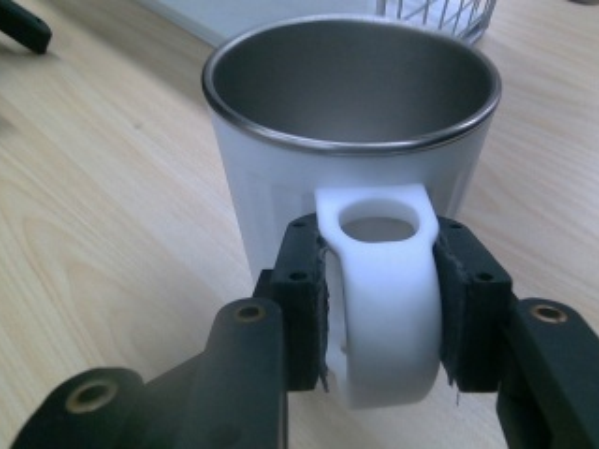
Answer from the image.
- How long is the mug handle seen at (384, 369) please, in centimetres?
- around 5.2 cm
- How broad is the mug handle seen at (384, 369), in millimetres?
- That'd be about 20 mm.
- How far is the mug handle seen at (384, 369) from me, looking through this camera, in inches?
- Close to 3.4 in.
